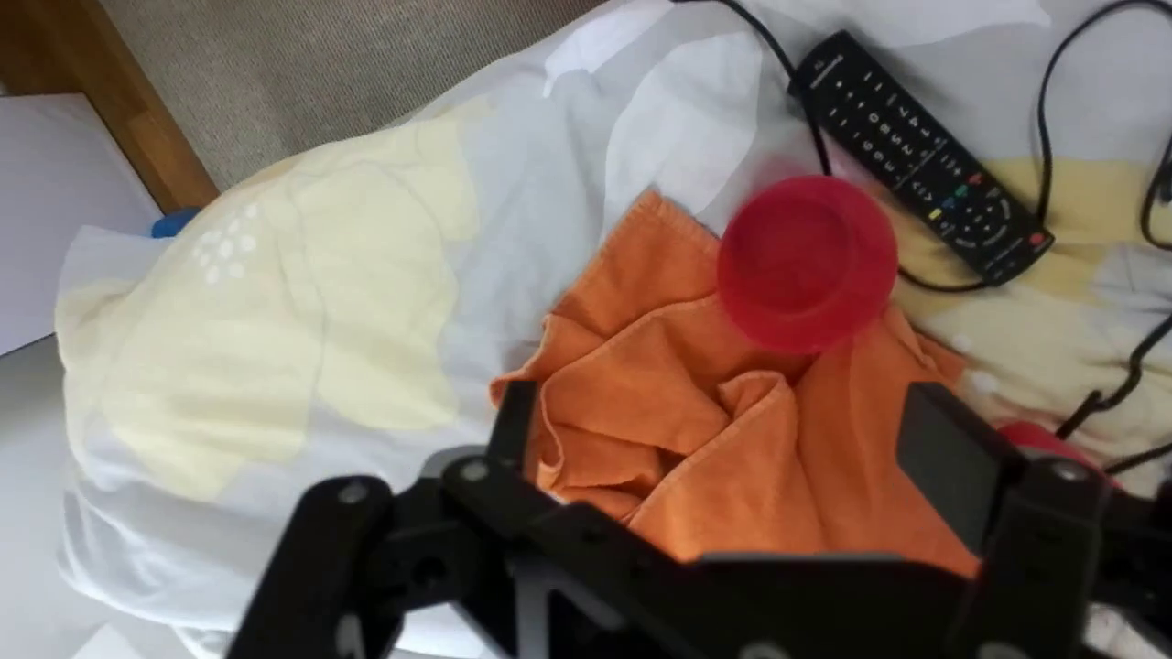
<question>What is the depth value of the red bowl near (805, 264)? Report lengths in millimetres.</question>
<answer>~486 millimetres</answer>
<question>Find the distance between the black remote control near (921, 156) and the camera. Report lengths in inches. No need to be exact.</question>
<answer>~17 inches</answer>
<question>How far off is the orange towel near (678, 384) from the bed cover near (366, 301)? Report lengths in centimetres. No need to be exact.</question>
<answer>~24 centimetres</answer>
